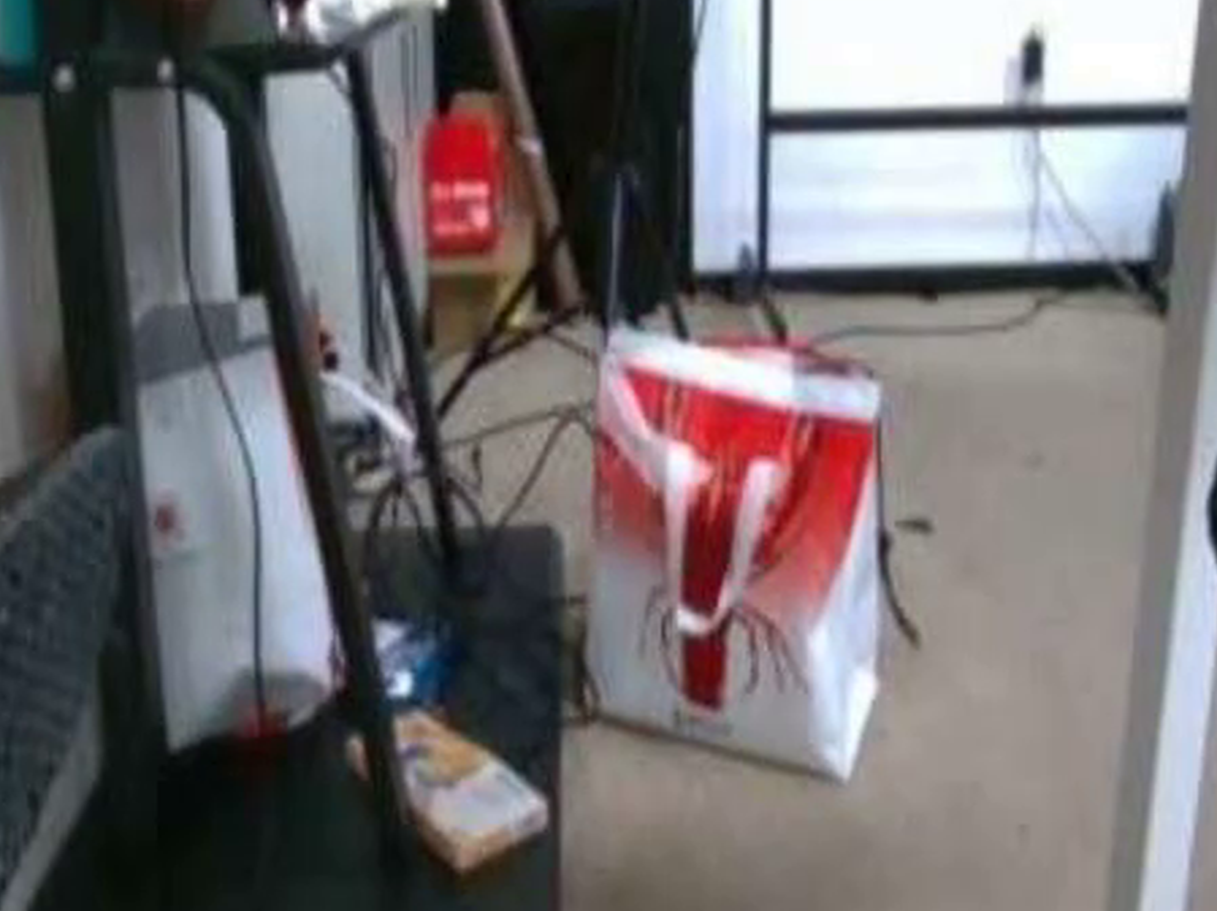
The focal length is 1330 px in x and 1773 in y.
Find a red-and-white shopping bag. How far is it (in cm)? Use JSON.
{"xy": [733, 448], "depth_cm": 130.3}
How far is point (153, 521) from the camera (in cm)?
107.9
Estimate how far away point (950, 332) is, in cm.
269.1
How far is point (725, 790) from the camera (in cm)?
131.3
